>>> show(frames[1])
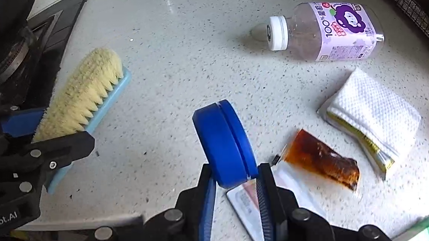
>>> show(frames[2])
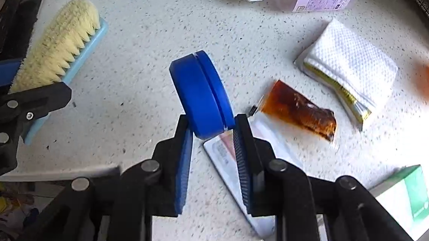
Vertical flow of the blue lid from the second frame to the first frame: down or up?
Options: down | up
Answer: down
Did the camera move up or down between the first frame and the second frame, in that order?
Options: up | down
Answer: down
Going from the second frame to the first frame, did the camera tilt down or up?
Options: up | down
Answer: up
